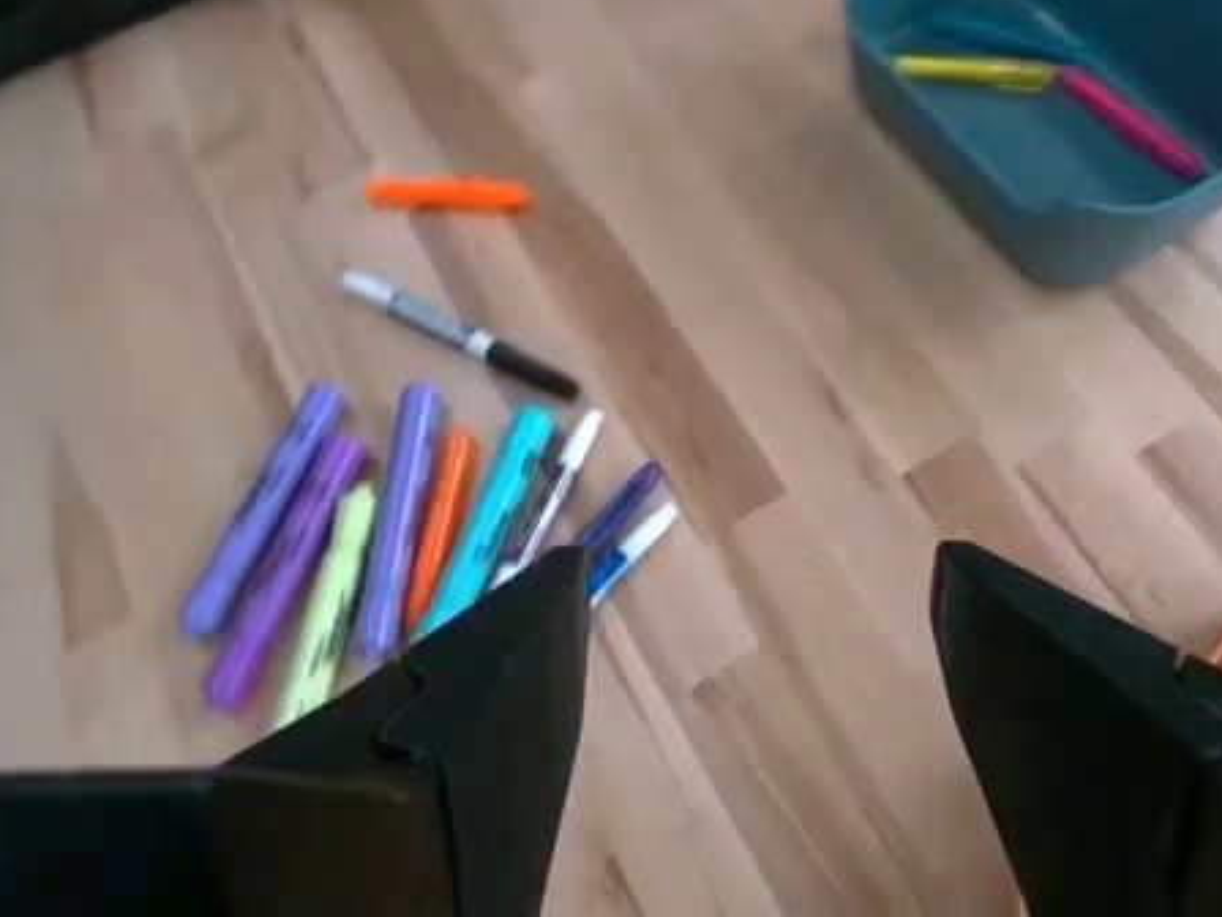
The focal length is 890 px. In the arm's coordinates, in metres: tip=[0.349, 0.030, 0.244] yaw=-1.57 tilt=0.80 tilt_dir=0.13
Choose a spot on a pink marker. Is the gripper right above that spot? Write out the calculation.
Pink marker: at (1138, 124)
Spot straight below the gripper: (804, 754)
Offset right in the picture ~ 0.180 m
Offset up in the picture ~ 0.292 m
Picture right, in the arm's axes = (cos(yaw), sin(yaw)) = (cos(-1.57), sin(-1.57)) = (0.001, -1.000)
Picture up, in the arm's axes = (-sin(yaw), cos(yaw)) = (1.000, 0.001)
Move = offset right * picture right + offset up * picture up = 0.180 * (0.001, -1.000) + 0.292 * (1.000, 0.001) = (0.292, -0.180) m
Goal = tip + move = (0.349, 0.030) + (0.292, -0.180) = (0.641, -0.150) m
Distance to move = sqrt(0.292**2 + (-0.180)**2) = 0.343 m
Lined up (within 0.02 m)? 0.343 >= 0.02, so no
